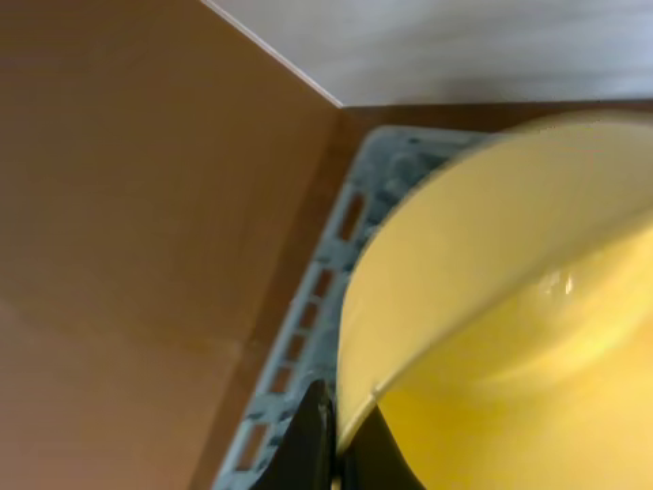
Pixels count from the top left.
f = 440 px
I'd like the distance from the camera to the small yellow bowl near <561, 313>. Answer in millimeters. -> 145 millimeters
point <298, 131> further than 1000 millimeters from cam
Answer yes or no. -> no
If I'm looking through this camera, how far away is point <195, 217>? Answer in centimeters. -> 59.2 centimeters
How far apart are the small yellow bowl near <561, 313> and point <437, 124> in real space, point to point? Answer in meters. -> 0.463 meters
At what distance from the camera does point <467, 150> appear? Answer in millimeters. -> 424 millimeters
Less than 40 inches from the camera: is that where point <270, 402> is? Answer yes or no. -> yes
